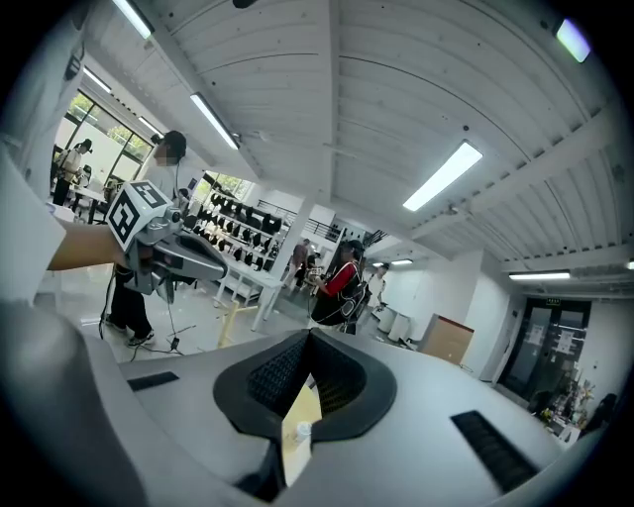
the depth at the spot at pixel x=435, y=317? Answer: 5.5 ft
Estimate the real-world distance between the spot at pixel x=449, y=288 and the spot at pixel x=254, y=120. Answer: 15.9 ft
Compute the depth of the spot at pixel x=207, y=309 in camera coordinates. Answer: 6.1 ft
What's the as-the-crow-flies distance from the spot at pixel x=265, y=180 to the spot at pixel x=216, y=326? Answer: 10.7 ft
depth from camera for the spot at pixel x=265, y=180 Answer: 11.1 ft
